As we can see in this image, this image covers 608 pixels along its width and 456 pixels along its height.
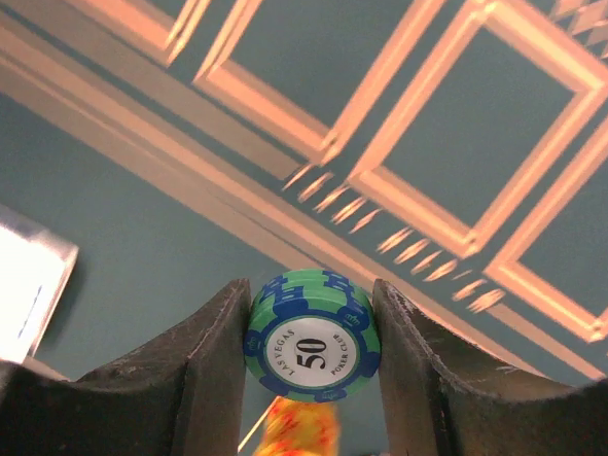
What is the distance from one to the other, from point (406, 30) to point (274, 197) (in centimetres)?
10.4

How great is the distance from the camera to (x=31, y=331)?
0.25 metres

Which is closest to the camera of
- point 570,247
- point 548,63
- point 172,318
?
point 548,63

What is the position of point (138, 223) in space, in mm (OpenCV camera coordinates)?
(-90, -2, 247)

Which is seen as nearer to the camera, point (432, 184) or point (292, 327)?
point (292, 327)

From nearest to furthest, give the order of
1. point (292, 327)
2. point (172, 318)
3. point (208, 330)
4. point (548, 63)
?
point (208, 330) < point (292, 327) < point (548, 63) < point (172, 318)

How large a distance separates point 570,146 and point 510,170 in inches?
1.22

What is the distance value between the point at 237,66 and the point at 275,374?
15.3 cm

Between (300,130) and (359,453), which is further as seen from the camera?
(359,453)

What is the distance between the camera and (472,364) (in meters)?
0.08

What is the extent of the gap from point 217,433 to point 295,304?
0.04 metres

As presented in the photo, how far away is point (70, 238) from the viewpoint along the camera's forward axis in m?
0.25

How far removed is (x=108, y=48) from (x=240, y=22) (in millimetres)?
67

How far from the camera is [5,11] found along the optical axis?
222 mm

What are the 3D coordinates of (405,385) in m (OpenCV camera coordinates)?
(0.023, 0.036, 0.100)

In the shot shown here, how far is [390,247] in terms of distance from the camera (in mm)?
240

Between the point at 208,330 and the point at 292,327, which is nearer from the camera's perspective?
the point at 208,330

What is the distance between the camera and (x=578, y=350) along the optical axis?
0.25 meters

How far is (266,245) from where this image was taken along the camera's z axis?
245mm

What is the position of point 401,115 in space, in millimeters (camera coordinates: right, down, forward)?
(49, -56, 222)

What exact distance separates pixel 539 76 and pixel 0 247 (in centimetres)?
28.6

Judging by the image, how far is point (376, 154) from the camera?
228mm

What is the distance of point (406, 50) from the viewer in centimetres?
21.4
